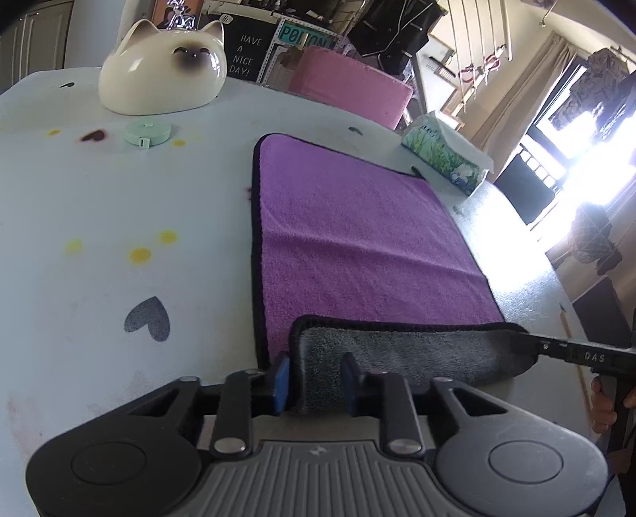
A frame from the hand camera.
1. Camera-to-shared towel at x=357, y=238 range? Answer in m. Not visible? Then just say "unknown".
That's 0.263 m.
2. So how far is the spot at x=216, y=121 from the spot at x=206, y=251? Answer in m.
That's roughly 0.215 m.
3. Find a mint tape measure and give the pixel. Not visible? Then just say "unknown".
x=148, y=133
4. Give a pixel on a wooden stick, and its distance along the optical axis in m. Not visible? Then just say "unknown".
unknown
